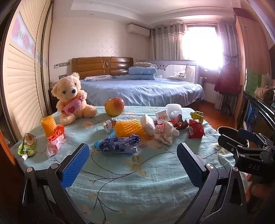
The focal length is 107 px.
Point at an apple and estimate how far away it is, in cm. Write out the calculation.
Pixel: (114, 106)
Edge pixels: (104, 108), (124, 105)
Apparent span = √((124 - 104)² + (108 - 105)²) = 20 px
Real span ≈ 9.3 cm
Distance = focal length · real span / apparent span = 107 · 9.3 / 20 = 49.8 cm
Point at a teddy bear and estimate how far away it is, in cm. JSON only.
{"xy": [72, 98], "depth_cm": 38.6}
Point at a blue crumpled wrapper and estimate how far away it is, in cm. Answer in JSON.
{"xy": [118, 146], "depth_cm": 24.7}
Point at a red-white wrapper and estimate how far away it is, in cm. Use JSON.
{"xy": [54, 141], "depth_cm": 24.6}
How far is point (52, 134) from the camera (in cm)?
26.0
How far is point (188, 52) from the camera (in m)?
2.254
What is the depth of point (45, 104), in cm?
129.8
